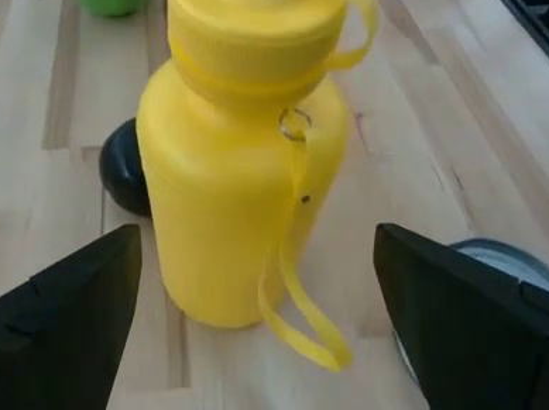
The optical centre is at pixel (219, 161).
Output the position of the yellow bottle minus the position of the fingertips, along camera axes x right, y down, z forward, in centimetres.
(-0.3, -2.0, 2.7)

